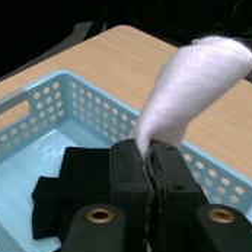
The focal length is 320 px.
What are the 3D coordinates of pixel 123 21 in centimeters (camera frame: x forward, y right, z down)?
(150.9, -1.5, -48.8)

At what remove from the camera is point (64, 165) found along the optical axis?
38.0 centimetres

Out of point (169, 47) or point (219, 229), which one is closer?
point (219, 229)

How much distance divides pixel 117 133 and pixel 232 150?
0.534 ft

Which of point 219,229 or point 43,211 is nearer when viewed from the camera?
point 219,229

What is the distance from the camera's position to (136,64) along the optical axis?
1.914 feet

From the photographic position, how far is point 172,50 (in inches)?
24.50

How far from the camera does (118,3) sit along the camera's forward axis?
144.5 centimetres

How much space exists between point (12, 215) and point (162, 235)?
0.316 metres

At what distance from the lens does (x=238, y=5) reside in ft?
5.896

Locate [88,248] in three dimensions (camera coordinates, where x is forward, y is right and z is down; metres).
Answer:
(0.058, -0.007, 0.023)

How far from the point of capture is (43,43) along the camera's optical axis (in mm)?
1378

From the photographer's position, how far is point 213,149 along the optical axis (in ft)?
1.438

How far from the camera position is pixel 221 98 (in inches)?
20.48

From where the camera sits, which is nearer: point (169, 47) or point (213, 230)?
point (213, 230)
